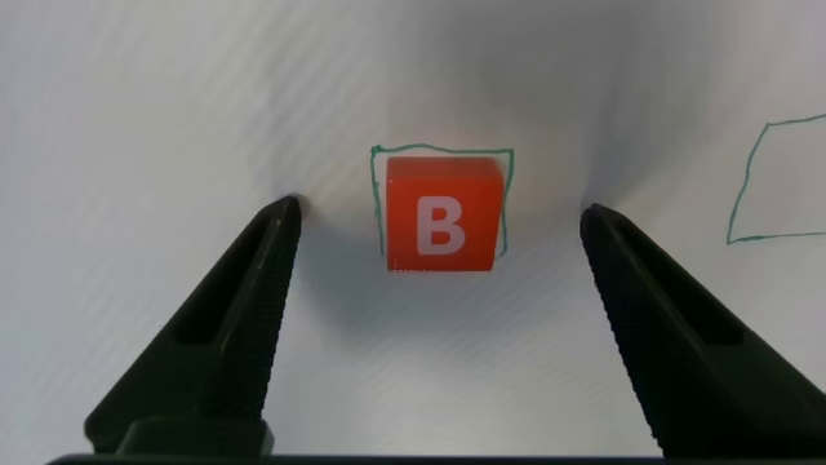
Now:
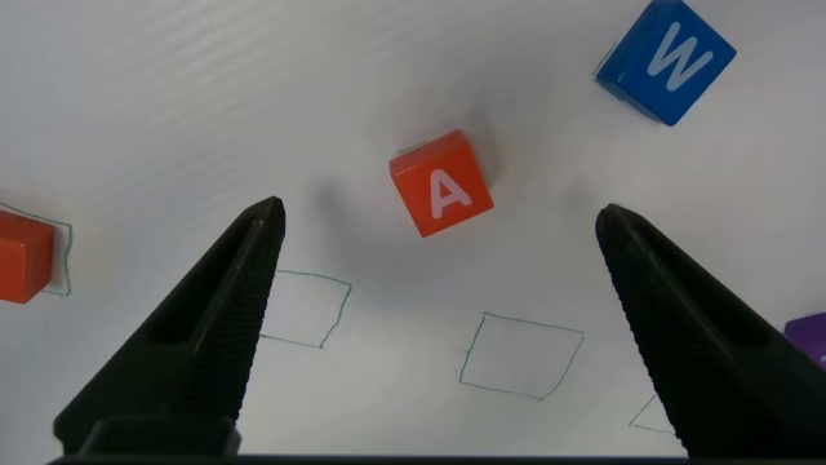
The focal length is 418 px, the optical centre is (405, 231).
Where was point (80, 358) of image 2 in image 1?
[514, 334]
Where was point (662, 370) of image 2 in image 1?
on the gripper
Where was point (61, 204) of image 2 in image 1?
[505, 119]
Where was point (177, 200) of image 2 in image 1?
[667, 51]
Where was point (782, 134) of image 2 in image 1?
out of view
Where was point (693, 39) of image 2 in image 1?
out of view
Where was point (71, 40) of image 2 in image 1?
out of view
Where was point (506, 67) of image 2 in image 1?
out of view
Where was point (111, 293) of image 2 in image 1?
[559, 234]
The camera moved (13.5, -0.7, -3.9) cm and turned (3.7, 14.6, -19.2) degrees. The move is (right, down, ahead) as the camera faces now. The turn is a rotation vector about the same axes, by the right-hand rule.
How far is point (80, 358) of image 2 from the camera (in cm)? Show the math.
In image 1: (514, 334)
Lens distortion: small
Corrected for the turn = (514, 334) rotated by (-3.7, -14.6, 19.2) degrees = (364, 373)
Disparity in x = 364 - 80 = 284 px
Pixels from centre = 364 - 405 = -41 px
Depth = (focal length · move right - pixels from centre · move ahead) / disparity = (418 · 13.5 - (-41) · (-3.9)) / 284 = (5643 - 159.9) / 284 = 5483.1 / 284 = 19.3 cm
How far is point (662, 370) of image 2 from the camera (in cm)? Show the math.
In image 1: it moves with the camera, so can't triangulate
Depth by eye ≈ 8.8 cm
